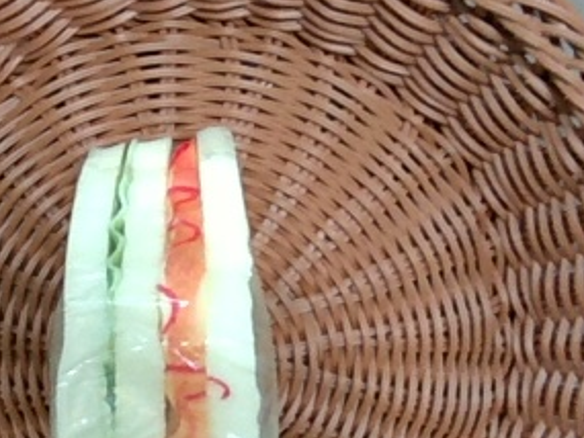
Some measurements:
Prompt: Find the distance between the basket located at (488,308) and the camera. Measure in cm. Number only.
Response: 27.6

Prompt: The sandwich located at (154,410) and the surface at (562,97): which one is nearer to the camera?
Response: sandwich located at (154,410)

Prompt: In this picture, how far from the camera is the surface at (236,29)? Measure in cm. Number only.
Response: 26.4

